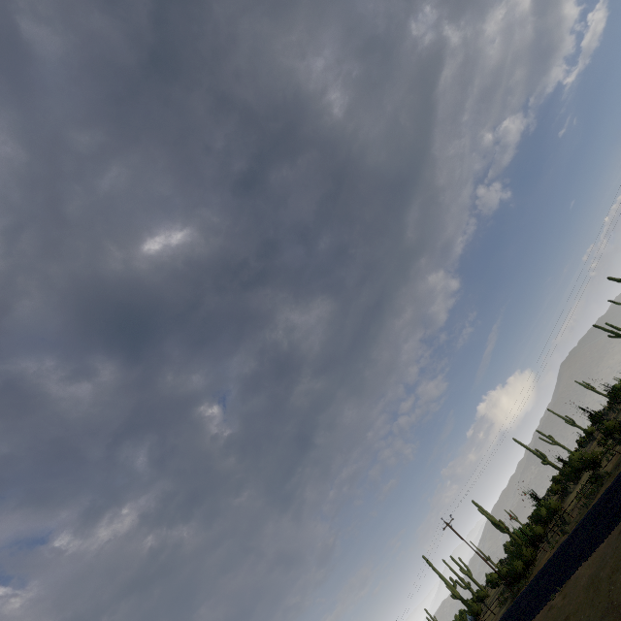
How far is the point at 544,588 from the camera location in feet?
69.8

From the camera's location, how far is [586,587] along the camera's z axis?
14742mm

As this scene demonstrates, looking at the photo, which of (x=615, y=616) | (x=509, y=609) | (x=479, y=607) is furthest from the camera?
(x=479, y=607)

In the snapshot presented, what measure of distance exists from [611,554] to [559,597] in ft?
18.8

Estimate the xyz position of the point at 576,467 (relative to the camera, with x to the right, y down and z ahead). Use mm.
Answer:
(32356, 19036, 37719)

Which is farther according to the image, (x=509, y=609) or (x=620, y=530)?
(x=509, y=609)

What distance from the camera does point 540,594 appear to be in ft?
69.7

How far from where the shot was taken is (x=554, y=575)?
68.8 feet

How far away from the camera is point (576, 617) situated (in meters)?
13.8

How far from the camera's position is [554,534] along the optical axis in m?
30.7

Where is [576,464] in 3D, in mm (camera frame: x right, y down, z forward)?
(32677, 18868, 38094)

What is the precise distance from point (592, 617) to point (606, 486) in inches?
586

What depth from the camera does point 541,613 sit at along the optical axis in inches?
731

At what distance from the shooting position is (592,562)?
16.0 metres

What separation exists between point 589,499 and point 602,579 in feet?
50.9

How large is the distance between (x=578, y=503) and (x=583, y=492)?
1.16 meters

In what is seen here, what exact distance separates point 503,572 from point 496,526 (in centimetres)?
768

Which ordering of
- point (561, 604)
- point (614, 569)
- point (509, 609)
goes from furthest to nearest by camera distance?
point (509, 609), point (561, 604), point (614, 569)

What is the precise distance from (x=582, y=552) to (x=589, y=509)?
7.43 meters

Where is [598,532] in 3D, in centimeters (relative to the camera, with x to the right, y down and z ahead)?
(1646, 1269, 1777)

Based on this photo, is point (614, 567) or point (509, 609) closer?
point (614, 567)

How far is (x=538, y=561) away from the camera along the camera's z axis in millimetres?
30781
